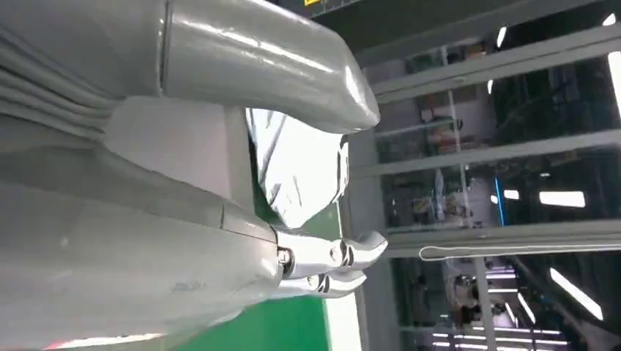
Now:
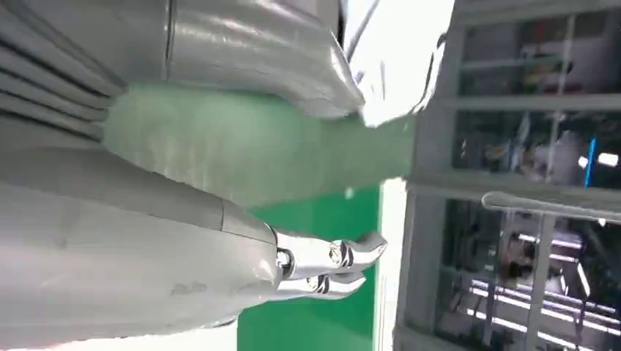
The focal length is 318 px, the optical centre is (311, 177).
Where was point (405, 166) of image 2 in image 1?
hidden
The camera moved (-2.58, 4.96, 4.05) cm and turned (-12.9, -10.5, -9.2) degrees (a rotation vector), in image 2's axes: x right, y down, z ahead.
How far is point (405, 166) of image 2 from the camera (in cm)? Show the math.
Same point in image 1: hidden, so can't triangulate
Estimated depth ≈ 77.2 cm
